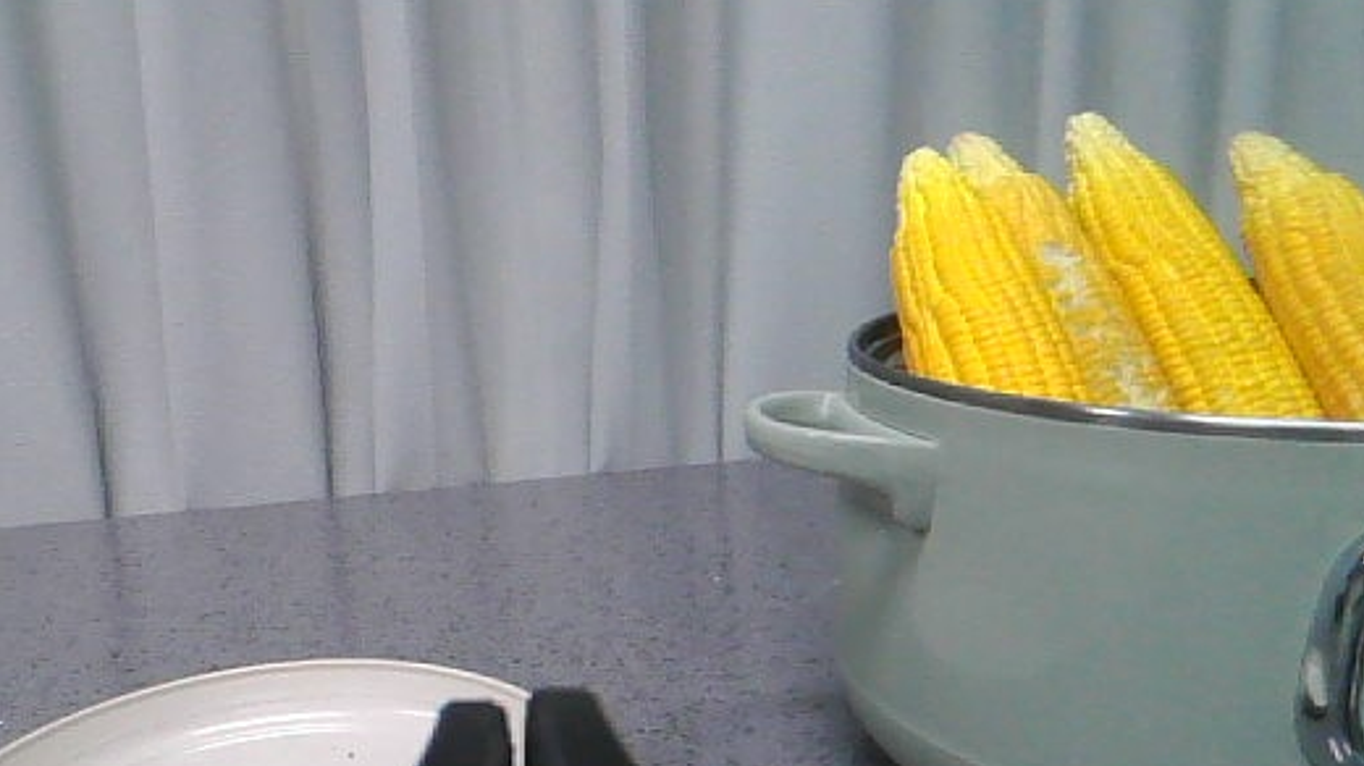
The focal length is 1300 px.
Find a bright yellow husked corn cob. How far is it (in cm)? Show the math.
Position in the image: (1226, 355)
Endpoints: (1129, 302), (1229, 249)
Apparent size = sqrt((1229 - 1129)^2 + (302 - 249)^2) = 113 px
Physical size: about 3.8 cm
Distance from the camera = focal length * physical size / apparent size = 1300 * 3.8 / 113 = 43.7 cm
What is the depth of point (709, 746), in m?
0.45
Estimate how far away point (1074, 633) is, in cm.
31.9
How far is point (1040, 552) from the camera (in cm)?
32.3
